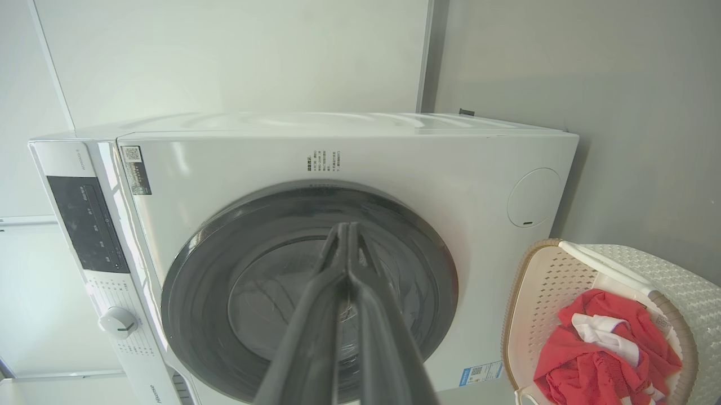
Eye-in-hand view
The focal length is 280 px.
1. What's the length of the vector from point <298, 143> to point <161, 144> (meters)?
Around 0.153m.
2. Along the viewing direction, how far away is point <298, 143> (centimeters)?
Around 33.3cm.
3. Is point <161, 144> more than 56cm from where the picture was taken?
No.
